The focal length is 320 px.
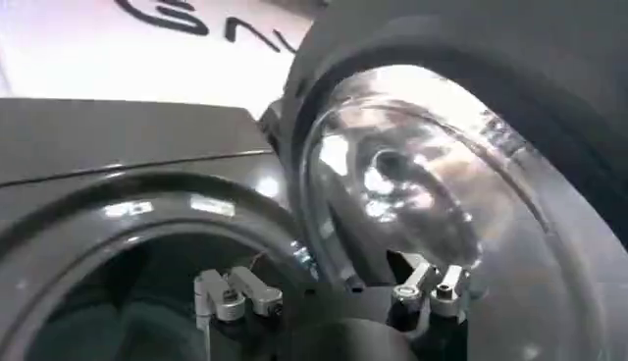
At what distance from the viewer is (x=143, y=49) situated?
2054 millimetres

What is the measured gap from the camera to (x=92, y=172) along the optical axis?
1.518 ft

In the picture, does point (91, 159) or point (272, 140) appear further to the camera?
point (272, 140)

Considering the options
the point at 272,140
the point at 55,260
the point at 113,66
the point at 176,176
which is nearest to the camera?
the point at 55,260

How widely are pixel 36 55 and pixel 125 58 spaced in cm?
42.8

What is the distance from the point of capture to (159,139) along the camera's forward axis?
0.57 metres

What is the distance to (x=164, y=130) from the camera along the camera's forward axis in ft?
1.93

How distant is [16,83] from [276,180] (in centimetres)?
149.9

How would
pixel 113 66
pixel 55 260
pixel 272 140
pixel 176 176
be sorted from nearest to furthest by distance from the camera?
pixel 55 260 < pixel 176 176 < pixel 272 140 < pixel 113 66

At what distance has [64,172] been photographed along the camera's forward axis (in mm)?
439

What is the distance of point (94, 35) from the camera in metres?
1.88

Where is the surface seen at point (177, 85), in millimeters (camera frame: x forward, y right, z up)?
(2041, -853, 602)

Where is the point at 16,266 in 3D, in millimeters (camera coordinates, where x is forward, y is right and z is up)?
(363, -333, -96)

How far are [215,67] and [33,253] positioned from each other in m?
2.25

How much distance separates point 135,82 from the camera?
1852 mm

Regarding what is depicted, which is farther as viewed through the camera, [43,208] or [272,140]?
[272,140]

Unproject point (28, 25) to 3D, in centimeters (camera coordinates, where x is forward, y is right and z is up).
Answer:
(165.6, -145.2, 80.0)

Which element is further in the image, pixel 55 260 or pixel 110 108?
pixel 110 108

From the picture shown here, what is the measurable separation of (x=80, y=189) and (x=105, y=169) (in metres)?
0.05

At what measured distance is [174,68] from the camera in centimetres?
212.3

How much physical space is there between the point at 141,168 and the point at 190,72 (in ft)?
6.27

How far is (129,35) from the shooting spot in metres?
2.06

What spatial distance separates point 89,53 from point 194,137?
1.65m
